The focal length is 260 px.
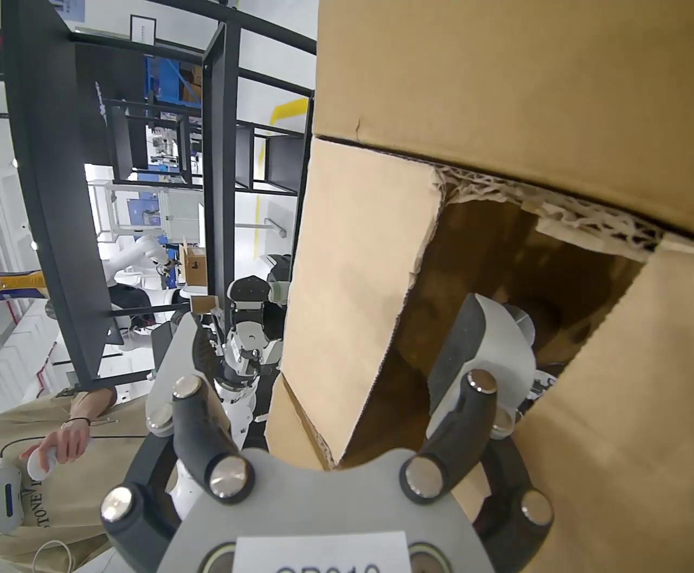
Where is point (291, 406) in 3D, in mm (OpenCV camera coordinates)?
(-47, 119, 257)

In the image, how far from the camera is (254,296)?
1.275 feet

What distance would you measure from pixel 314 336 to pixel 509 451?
148 millimetres

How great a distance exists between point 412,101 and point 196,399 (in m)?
0.125

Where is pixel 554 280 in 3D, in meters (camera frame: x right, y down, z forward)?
(0.160, -0.003, 0.189)

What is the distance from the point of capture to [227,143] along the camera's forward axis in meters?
0.525

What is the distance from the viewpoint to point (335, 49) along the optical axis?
0.128m

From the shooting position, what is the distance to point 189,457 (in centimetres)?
6.3

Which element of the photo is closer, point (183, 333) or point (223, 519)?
point (223, 519)

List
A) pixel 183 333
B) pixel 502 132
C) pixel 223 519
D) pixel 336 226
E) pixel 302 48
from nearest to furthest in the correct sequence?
pixel 223 519, pixel 502 132, pixel 183 333, pixel 336 226, pixel 302 48

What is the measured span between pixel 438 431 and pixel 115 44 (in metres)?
0.957

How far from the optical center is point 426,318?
28.3cm

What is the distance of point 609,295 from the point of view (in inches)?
6.40

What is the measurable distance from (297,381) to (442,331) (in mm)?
156

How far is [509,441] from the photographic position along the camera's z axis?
0.253ft

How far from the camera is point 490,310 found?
87 millimetres

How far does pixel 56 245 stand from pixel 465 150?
0.696 m

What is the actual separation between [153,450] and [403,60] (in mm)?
154

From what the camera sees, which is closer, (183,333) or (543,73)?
(543,73)

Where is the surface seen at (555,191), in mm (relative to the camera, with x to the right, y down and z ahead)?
(59, -25, 68)

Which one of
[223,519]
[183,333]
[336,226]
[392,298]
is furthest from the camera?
[336,226]

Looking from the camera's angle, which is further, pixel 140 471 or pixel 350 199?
pixel 350 199

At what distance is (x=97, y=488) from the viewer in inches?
22.53
